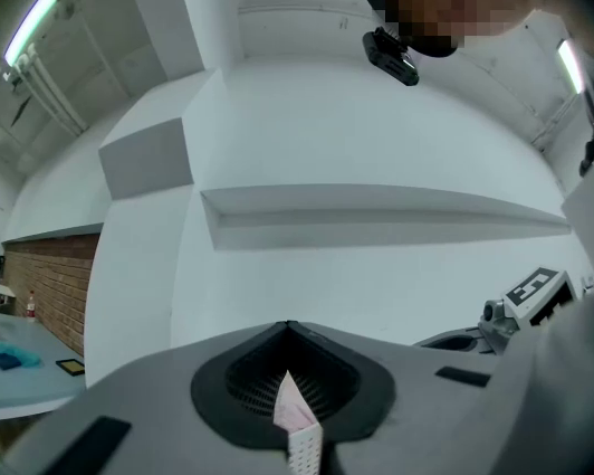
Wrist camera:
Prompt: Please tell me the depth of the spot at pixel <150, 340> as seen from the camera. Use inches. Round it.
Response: 11 in

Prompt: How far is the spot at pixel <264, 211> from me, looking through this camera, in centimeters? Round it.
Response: 61 cm

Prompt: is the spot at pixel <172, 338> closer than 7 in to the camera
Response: Nope

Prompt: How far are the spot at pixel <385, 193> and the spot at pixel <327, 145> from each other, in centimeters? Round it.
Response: 25 cm

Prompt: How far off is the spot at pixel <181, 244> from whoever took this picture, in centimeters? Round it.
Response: 37 cm

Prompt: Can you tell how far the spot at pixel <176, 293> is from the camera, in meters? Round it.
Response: 0.33 m

